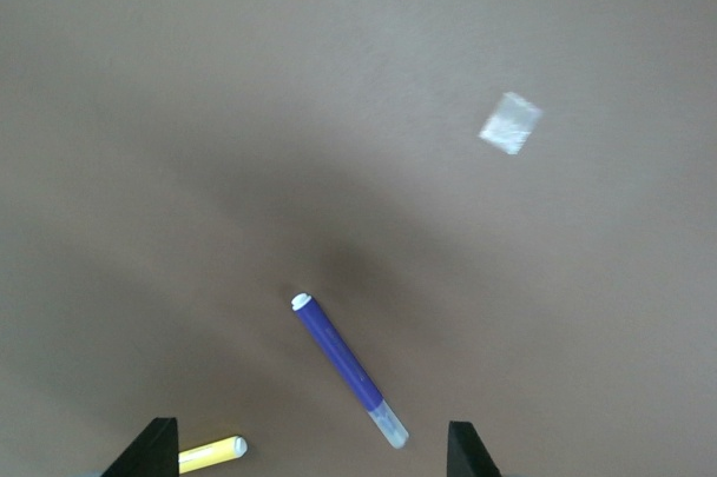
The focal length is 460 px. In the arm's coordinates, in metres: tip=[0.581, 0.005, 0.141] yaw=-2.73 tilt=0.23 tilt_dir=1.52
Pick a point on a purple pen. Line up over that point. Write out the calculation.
Purple pen: at (307, 306)
Where the gripper would land: (351, 284)
Offset right in the picture ≈ -0.030 m
Offset up in the picture ≈ -0.013 m
Picture right, in the arm's axes = (cos(yaw), sin(yaw)) = (cos(-2.73), sin(-2.73)) = (-0.916, -0.400)
Picture up, in the arm's axes = (-sin(yaw), cos(yaw)) = (0.400, -0.916)
Move = offset right × picture right + offset up × picture up = -0.030 × (-0.916, -0.400) + (-0.013) × (0.400, -0.916) = (0.022, 0.024) m
Goal = tip + move = (0.581, 0.005) + (0.022, 0.024) = (0.603, 0.029) m
Length of the move = √(0.022² + 0.024²) = 0.033 m
Lined up already (within 0.02 m)? 0.033 ≥ 0.02, so no
